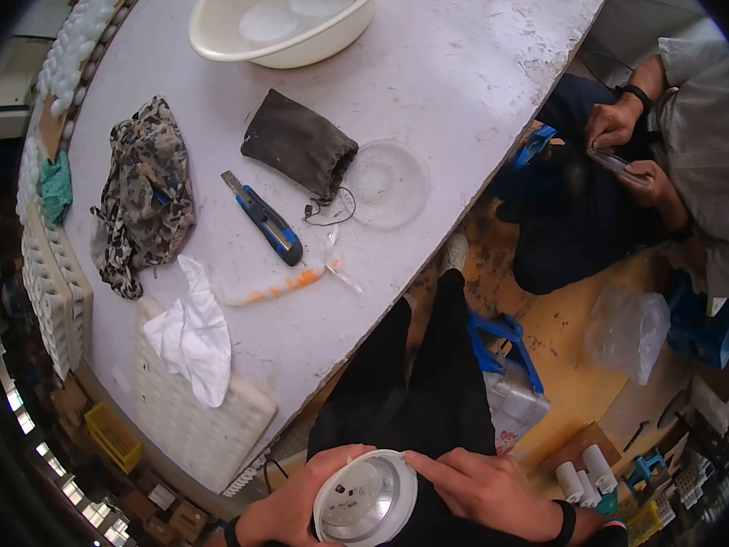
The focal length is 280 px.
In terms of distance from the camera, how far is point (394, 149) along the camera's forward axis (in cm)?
34.0

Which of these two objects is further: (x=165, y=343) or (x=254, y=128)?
(x=165, y=343)

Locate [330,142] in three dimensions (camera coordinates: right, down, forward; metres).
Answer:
(-0.040, -0.155, 0.306)

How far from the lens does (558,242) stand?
0.476 m

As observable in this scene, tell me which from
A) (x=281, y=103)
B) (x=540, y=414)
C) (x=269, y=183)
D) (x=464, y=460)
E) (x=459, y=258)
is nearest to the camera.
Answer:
(x=464, y=460)

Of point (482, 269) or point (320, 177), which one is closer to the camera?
point (320, 177)

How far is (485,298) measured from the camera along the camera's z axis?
44.69 inches

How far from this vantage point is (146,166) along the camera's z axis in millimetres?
331

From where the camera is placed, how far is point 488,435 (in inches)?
13.93

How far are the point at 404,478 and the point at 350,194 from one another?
0.344 meters

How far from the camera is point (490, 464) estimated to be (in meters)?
0.177

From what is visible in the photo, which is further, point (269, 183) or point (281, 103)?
point (269, 183)

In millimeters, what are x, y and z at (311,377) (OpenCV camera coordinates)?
(-90, 175, 445)

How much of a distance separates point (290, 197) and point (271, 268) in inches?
4.33

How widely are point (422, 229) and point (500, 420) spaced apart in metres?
0.571

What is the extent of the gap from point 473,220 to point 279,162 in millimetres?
914

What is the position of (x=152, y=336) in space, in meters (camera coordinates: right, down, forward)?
(-0.419, 0.124, 0.426)

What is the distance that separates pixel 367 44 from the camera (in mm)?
302

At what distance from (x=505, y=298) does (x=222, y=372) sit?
1.112 meters

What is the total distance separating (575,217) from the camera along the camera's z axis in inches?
18.00

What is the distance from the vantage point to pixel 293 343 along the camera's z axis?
436 mm

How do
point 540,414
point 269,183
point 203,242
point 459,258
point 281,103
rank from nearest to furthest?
point 281,103 → point 269,183 → point 203,242 → point 540,414 → point 459,258

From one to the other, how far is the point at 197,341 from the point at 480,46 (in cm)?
68.7
